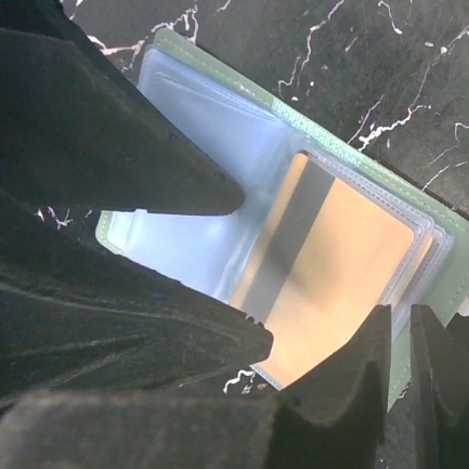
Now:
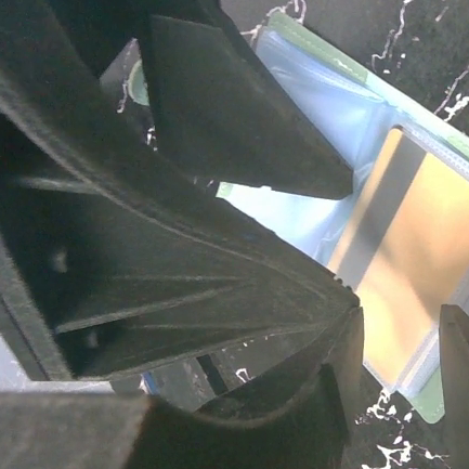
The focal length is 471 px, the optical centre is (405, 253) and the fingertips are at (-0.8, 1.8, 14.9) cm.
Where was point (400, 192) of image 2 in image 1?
[309, 217]
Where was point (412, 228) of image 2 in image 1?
[323, 252]
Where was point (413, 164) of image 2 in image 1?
[321, 189]
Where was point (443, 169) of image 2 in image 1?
[353, 194]
